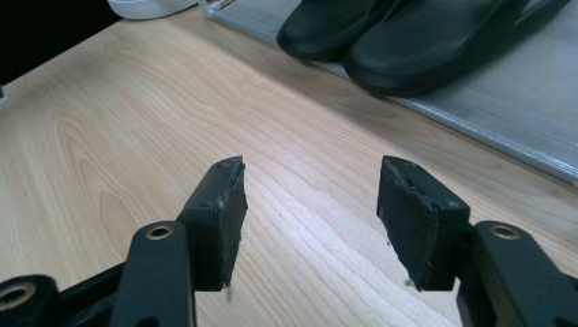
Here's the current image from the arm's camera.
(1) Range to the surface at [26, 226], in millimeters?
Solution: Around 261 millimeters.
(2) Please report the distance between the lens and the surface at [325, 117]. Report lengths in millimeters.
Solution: 265 millimeters from the camera.
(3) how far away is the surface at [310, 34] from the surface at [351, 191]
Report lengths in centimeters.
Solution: Looks like 15.7 centimeters.
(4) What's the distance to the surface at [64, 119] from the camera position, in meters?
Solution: It's roughly 0.345 meters from the lens.
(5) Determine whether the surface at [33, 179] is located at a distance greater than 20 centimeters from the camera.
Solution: yes
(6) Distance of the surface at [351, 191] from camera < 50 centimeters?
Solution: yes
